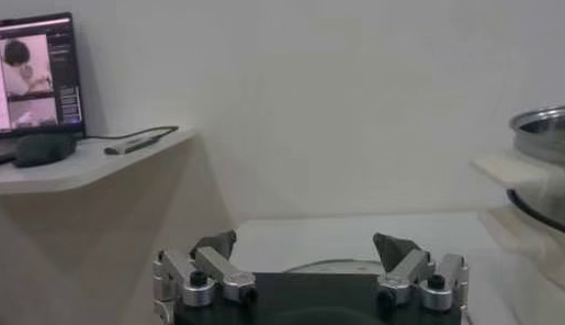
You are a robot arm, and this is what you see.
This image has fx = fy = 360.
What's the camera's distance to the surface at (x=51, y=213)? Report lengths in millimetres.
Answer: The depth is 867 mm.
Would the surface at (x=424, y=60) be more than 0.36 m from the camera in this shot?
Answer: yes
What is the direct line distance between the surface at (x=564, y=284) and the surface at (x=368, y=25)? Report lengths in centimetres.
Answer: That's roughly 50.0 cm.
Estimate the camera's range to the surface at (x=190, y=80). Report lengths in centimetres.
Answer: About 73.2 cm.
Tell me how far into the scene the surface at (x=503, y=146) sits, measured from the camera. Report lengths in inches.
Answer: 25.3 in.
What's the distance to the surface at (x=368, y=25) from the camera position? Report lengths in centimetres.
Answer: Approximately 64.3 cm.
